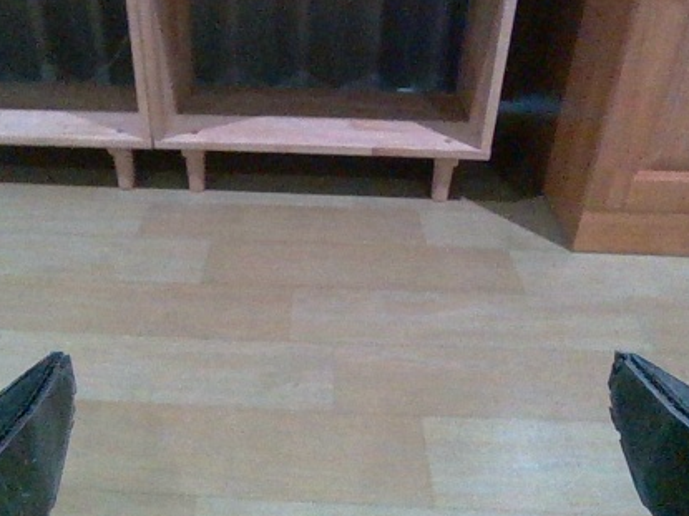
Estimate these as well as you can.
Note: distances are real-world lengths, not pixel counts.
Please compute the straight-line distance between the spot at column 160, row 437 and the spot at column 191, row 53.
86.6 centimetres.
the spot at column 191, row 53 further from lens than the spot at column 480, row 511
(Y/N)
Y.
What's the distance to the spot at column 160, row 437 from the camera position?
74.0 centimetres.
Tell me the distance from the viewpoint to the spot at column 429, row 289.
101.1 centimetres.
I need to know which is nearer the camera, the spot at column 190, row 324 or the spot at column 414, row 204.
The spot at column 190, row 324.
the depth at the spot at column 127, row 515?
65.6 centimetres.
